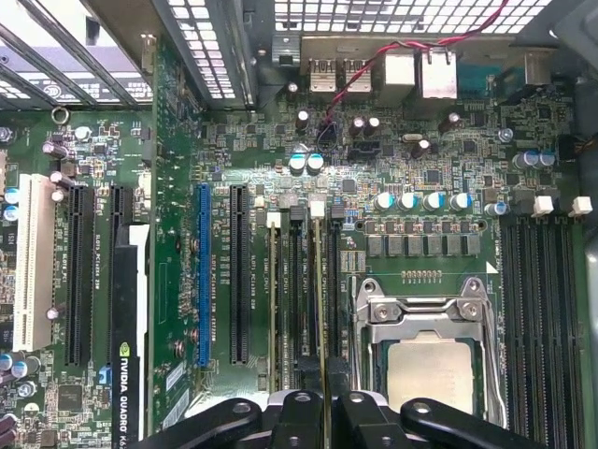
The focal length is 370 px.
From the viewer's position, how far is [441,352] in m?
0.19

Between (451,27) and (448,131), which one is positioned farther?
(448,131)

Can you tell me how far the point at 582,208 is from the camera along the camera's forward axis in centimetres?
18.2

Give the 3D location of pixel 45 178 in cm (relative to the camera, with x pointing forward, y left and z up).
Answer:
(18.3, 12.6, 2.6)

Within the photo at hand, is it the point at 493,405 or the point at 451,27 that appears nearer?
the point at 451,27

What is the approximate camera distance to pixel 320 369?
0.479ft

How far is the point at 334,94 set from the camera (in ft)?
0.62

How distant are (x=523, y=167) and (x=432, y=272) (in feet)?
0.25

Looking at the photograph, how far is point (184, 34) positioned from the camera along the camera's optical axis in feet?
0.43

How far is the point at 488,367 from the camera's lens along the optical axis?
0.19 meters

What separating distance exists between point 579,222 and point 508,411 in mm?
105

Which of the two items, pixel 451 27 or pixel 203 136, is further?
pixel 203 136

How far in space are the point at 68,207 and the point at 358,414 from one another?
16.8 centimetres

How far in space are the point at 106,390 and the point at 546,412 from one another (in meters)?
0.23

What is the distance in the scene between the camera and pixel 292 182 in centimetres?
19.7

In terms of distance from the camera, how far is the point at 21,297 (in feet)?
0.57

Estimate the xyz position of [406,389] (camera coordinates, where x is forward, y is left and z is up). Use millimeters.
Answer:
(185, -55, -80)

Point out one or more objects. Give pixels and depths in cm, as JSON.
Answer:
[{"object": "processor socket", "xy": [429, 352], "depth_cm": 18.6}]
